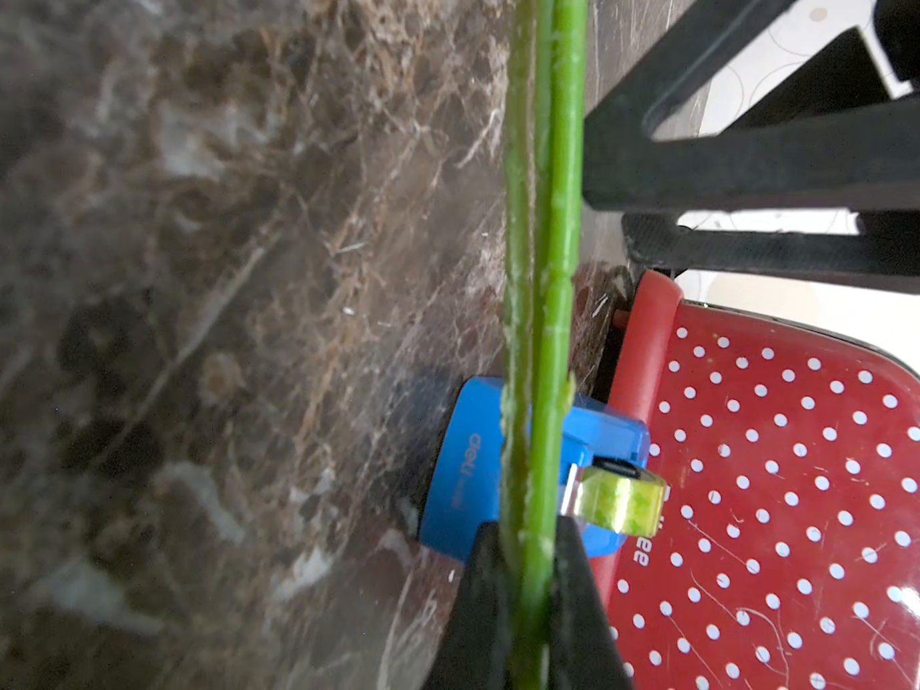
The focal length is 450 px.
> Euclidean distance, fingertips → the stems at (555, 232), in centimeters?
6.3 cm.
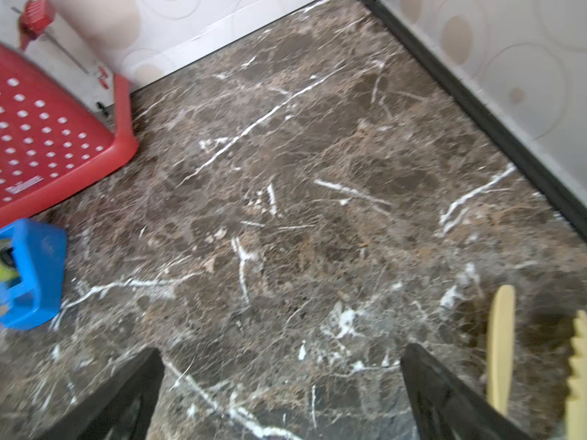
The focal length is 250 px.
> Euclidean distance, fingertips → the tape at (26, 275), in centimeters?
35.3 cm.
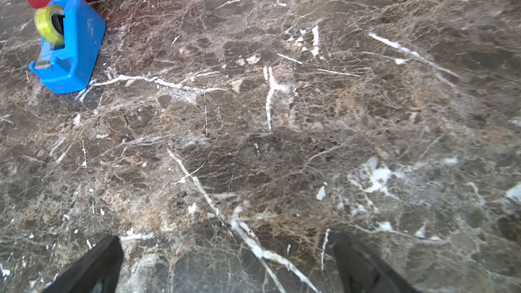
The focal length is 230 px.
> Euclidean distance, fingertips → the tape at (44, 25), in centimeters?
32.5 cm.
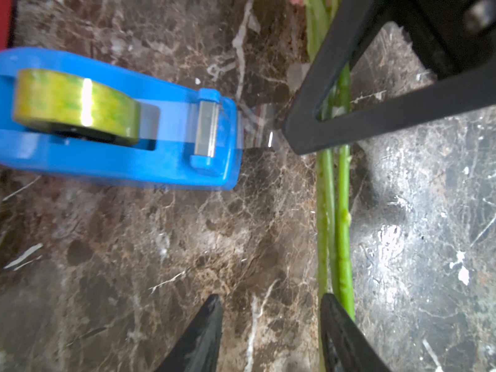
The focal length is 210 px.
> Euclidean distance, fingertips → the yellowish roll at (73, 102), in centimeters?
11.5 cm.
